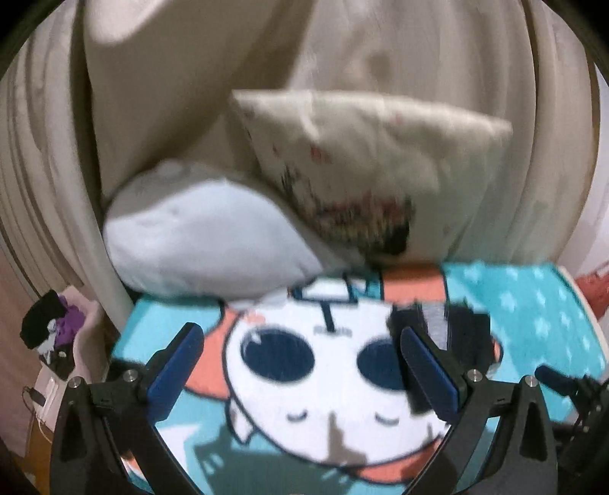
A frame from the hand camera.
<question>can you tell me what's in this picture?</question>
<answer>a robot gripper is facing a bed with a teal cartoon-print sheet, two pale pillows and some dark cloth, with beige curtains behind it and a pile of clothes off to the left.</answer>
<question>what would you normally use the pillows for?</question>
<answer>resting your head on</answer>
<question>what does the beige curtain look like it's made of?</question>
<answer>it looks like it's made of fabric.</answer>
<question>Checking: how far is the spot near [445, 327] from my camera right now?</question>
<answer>Approx. 10.3 in</answer>
